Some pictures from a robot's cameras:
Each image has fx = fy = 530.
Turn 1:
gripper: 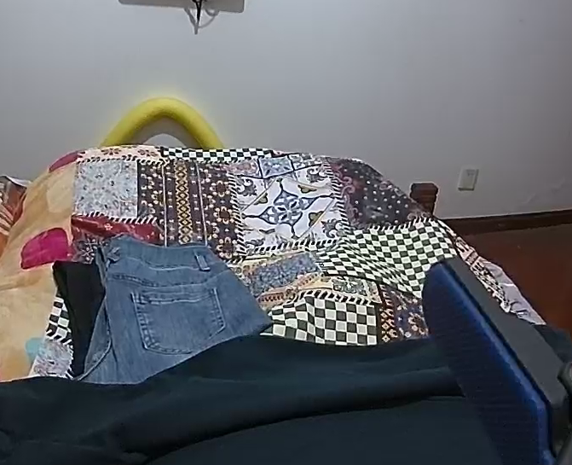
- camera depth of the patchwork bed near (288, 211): 3.3 ft
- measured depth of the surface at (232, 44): 5.4 ft
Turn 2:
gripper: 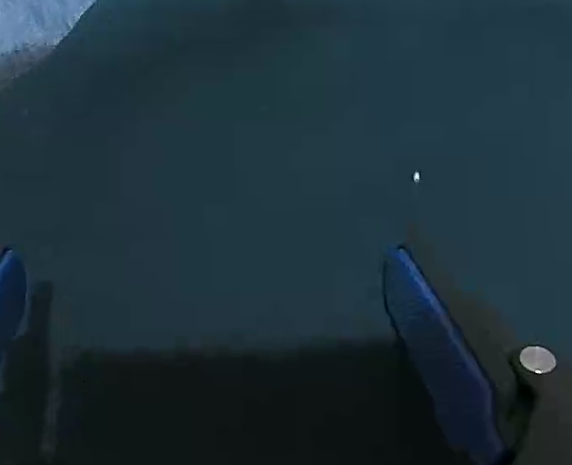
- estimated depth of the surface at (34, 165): 0.5 ft
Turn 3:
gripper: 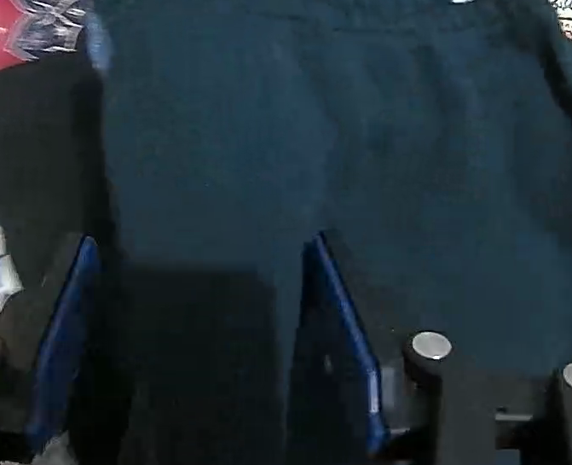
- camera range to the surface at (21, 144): 0.6 ft
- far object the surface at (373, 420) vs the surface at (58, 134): The surface at (58, 134)
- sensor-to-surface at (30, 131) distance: 0.6 ft
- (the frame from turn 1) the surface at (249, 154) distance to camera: 3.7 ft
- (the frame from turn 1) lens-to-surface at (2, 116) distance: 5.2 ft
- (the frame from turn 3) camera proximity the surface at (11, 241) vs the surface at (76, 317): The surface at (76, 317)
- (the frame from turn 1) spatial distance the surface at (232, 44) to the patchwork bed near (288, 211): 2.9 ft
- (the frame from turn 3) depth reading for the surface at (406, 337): 0.3 ft
